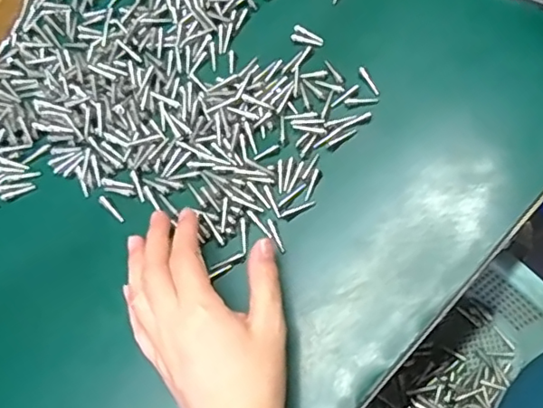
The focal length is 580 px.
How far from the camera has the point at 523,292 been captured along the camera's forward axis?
44.0 centimetres

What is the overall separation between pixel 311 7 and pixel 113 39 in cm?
15.6

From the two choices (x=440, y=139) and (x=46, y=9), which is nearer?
(x=440, y=139)

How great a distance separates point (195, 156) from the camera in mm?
423

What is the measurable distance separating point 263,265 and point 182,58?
184mm

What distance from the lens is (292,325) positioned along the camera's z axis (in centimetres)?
38.3

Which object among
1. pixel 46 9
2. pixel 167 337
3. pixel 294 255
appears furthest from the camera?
pixel 46 9

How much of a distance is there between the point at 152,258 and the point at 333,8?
0.761 ft

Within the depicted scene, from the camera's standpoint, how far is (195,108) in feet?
1.406

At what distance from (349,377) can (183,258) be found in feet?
0.412

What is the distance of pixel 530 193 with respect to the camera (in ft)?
1.222

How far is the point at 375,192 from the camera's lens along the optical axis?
1.300 feet

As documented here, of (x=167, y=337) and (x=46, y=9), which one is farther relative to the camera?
(x=46, y=9)

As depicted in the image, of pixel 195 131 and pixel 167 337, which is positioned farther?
pixel 195 131

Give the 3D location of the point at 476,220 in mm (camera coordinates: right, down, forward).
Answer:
(135, 11, 373)

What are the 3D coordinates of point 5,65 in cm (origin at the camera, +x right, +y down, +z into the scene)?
(-20.7, -10.9, 47.0)

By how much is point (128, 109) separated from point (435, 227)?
0.240 meters

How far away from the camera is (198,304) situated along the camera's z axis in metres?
0.340

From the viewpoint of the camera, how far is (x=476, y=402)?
462 millimetres

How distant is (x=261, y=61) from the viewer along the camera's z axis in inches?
17.19

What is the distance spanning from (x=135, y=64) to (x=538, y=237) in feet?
2.926

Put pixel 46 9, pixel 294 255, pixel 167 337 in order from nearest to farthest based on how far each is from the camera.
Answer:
1. pixel 167 337
2. pixel 294 255
3. pixel 46 9

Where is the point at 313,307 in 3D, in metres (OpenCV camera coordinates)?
(0.028, 0.068, 0.383)
